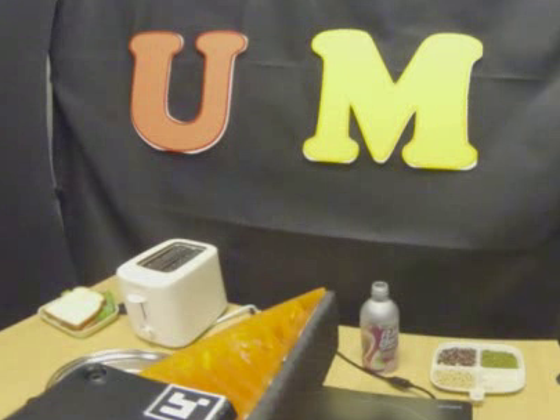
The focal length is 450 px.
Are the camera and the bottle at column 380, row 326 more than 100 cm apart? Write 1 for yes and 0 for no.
0
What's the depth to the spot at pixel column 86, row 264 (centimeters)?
~130.1 cm.
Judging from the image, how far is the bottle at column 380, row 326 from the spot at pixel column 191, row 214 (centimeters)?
~58.6 cm.
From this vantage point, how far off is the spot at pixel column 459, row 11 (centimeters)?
~79.4 cm.
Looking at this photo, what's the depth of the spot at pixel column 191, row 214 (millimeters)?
~1111 mm.
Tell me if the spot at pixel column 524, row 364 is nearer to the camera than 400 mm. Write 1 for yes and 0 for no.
0
